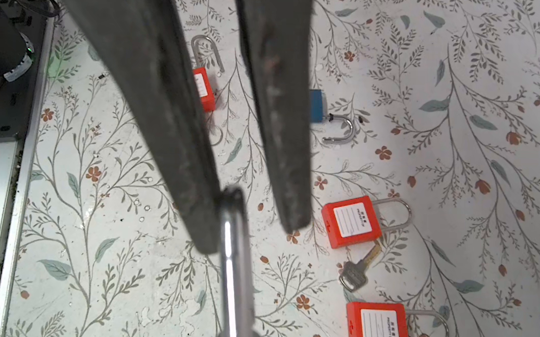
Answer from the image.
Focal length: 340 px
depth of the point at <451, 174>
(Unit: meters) 0.386 m
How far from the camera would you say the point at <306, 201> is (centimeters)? 7.0 cm
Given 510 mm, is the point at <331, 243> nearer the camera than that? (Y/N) Y
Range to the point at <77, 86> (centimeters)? 38.7 cm
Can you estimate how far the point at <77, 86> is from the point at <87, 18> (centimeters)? 39.7 cm
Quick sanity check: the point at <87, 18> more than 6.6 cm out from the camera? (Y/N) N
